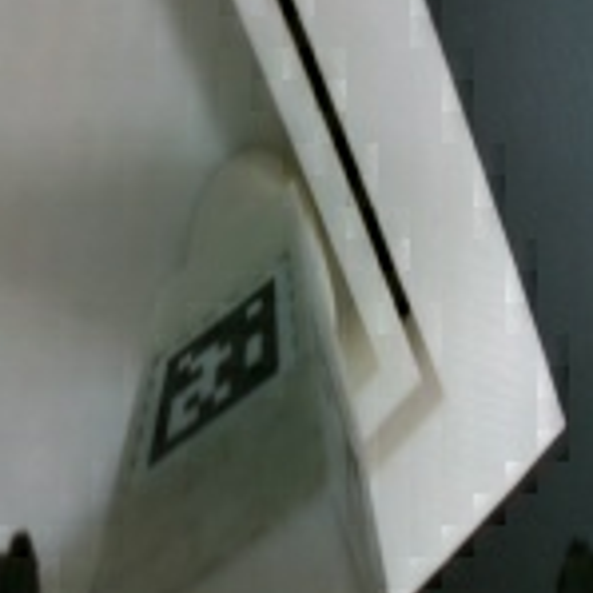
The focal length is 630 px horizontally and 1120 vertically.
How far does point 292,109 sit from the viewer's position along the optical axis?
12.2cm

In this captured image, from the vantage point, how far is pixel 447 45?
0.501ft

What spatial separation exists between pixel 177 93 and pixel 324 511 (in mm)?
93

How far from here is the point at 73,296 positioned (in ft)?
0.499

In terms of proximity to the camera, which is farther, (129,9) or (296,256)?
(129,9)

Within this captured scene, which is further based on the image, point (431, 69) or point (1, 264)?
point (1, 264)

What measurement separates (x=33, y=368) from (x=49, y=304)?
11mm

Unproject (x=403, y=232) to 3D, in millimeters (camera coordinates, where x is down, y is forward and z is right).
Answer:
(-7, 130, 22)

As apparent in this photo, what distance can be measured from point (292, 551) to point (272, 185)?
7.7cm

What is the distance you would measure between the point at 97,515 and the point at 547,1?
0.441 ft

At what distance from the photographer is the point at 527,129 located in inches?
6.27

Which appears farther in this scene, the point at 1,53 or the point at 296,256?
the point at 1,53

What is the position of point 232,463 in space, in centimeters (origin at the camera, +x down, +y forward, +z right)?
(1.1, 7.6, -0.8)

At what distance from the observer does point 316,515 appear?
65 mm

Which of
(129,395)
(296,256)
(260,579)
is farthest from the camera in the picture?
(129,395)

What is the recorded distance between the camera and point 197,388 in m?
0.093

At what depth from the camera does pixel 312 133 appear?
124 mm

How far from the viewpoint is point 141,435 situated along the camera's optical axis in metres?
0.091

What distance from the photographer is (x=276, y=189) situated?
13.6cm

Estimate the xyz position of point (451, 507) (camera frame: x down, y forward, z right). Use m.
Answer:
(0.027, 0.144, 0.035)

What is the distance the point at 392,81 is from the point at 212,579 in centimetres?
7.6

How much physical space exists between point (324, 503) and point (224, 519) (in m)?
0.012

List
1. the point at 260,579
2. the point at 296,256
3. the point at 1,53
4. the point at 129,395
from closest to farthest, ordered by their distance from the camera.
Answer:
the point at 260,579
the point at 296,256
the point at 1,53
the point at 129,395
